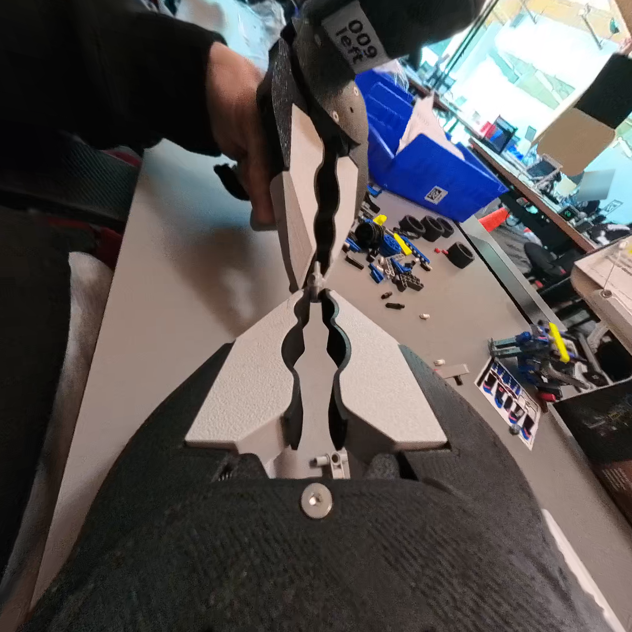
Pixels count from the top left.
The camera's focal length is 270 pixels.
what is distance of pixel (60,93) to the camera
Measure in mm. Leave out the unit.
170
what is distance of pixel (507,576) to the camera
Measure in mm. Leave out the unit.
41
what is distance of pixel (461,354) to the camera
Measure in mm. Leave out the unit.
304
what is distance of pixel (20,17) to the camera
Measure in mm. Leave out the unit.
144
what is distance of pixel (135,119) to the camera
Measure in mm. Leave out the unit.
184
what is distance of pixel (393,253) to the camera
Measure in mm. Leave out the unit.
345
